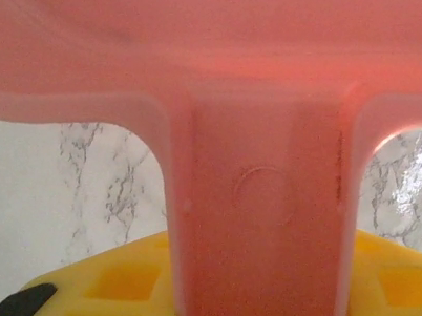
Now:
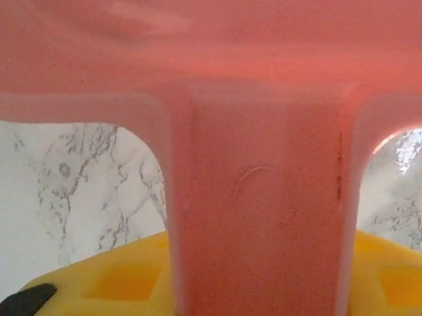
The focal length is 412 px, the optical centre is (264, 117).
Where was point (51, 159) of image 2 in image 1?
hidden
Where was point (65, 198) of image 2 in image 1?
[81, 149]
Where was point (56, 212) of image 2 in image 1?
[72, 162]
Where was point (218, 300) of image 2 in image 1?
moved
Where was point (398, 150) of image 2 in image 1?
hidden
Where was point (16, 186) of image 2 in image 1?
[41, 138]
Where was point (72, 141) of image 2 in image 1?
hidden
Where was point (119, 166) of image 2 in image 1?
hidden
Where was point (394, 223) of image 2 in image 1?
hidden
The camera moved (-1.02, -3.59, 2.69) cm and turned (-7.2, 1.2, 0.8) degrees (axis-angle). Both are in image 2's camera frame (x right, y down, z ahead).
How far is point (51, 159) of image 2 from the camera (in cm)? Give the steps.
Match in image 1: hidden, so can't triangulate
Depth by eye ≈ 13.9 cm
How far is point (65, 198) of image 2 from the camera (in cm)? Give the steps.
Match in image 1: (81, 149)
Lens distortion: small
With the camera's turn undone = (81, 149) rotated by (7.2, -1.2, -0.8) degrees = (71, 100)
Disparity in y = 100 - 198 = -98 px
Pixels from centre = 100 - 117 = -17 px
Depth = (focal length * move down - pixels from centre * move ahead) / disparity = (412 * (-3.59) - (-17) * 2.69) / (-98) = (-1479.08 - (-45.73)) / (-98) = -1433.35 / (-98) = 14.6 cm
